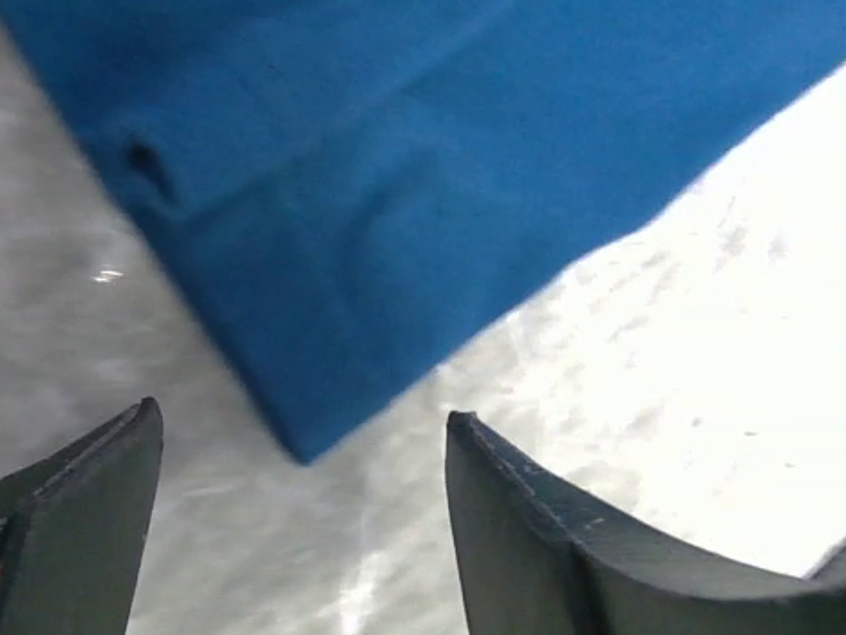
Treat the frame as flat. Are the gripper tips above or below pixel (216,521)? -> Above.
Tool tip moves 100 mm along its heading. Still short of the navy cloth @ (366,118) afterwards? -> No.
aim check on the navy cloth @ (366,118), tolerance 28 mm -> No.
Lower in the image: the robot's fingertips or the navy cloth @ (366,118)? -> The robot's fingertips.
